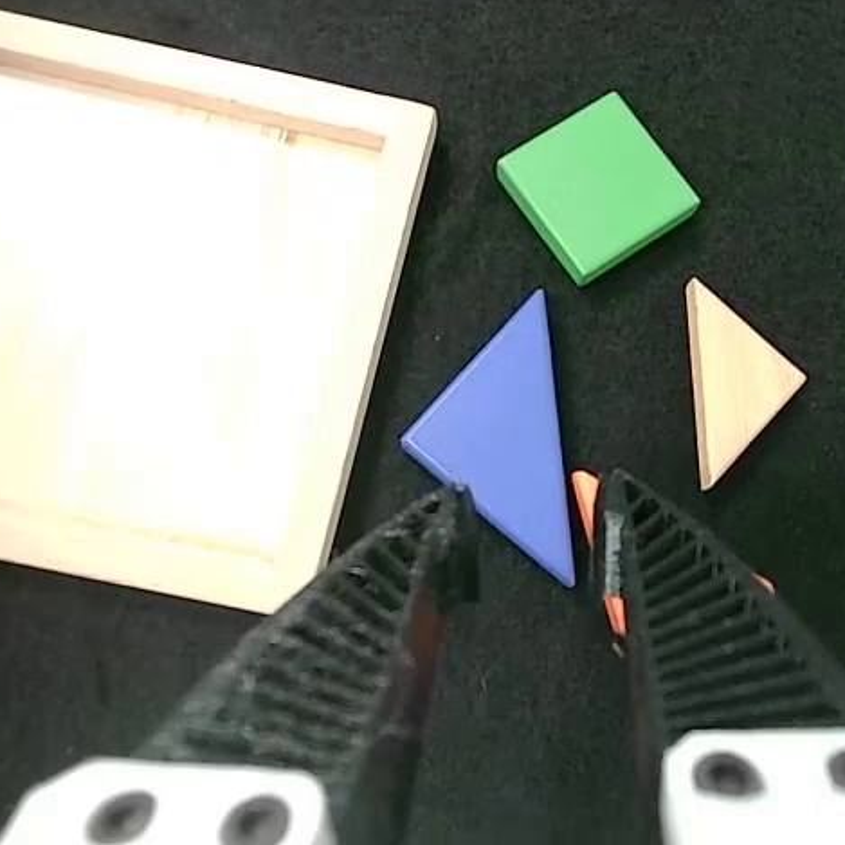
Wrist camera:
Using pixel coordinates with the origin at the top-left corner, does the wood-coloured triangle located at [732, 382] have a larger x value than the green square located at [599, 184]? yes
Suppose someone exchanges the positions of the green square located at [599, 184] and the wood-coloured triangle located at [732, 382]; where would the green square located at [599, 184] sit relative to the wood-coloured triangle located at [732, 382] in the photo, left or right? right
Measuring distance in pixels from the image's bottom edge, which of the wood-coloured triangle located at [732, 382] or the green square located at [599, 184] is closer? the wood-coloured triangle
